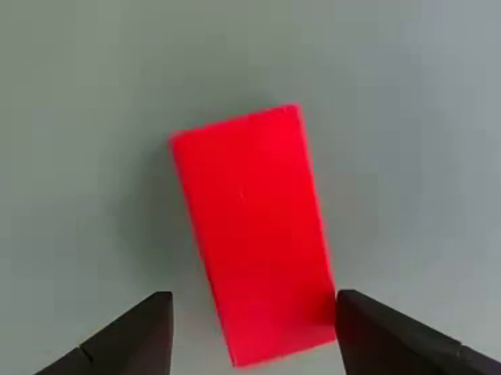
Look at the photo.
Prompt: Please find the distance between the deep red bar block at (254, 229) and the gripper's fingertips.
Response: around 2.2 cm

